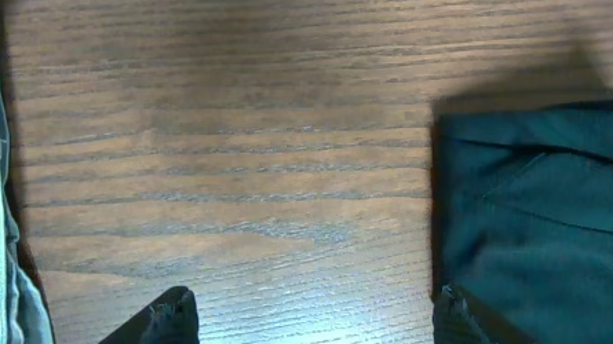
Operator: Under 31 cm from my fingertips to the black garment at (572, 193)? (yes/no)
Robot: Yes
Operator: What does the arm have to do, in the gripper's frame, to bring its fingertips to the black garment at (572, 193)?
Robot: Right: 13.9 cm / down: 5.5 cm / forward: 13.7 cm
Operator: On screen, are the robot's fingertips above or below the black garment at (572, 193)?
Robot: Below
